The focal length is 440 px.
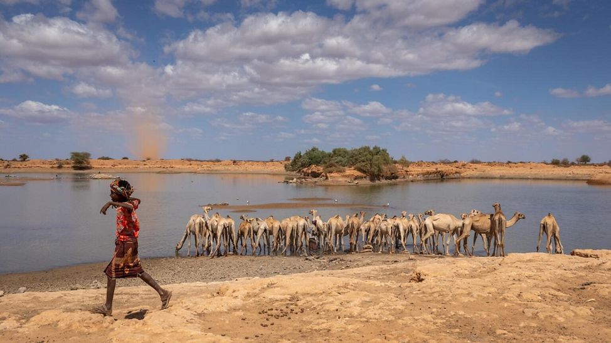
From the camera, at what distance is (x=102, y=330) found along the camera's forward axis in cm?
634

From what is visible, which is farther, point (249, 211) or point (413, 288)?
point (249, 211)

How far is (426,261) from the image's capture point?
44.4ft

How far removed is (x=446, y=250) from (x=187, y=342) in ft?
44.6

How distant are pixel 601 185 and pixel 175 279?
6243 centimetres

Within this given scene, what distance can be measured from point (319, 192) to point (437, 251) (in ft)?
101

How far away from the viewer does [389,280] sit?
10227 mm

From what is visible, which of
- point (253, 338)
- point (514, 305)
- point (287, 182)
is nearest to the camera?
point (253, 338)

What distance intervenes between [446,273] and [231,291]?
197 inches

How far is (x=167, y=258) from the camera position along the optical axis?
1678 cm

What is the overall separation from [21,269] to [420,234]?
14898 millimetres

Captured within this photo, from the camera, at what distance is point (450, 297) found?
26.0ft

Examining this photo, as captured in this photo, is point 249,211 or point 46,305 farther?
point 249,211

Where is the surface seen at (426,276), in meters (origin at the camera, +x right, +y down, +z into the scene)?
(2.70, 2.34, 9.89)

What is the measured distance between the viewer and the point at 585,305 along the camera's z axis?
7586 millimetres

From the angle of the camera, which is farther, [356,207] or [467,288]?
[356,207]

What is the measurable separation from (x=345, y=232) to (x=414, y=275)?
8.98m

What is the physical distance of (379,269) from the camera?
12.0 m

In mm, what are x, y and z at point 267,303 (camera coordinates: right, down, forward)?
(-673, 2348, 7855)

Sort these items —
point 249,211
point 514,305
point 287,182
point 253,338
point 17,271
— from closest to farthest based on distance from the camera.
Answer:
1. point 253,338
2. point 514,305
3. point 17,271
4. point 249,211
5. point 287,182

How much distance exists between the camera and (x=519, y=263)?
37.8 ft

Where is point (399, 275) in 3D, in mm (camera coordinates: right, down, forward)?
(2333, 2574, 10945)

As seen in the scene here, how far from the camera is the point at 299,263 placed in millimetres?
15688
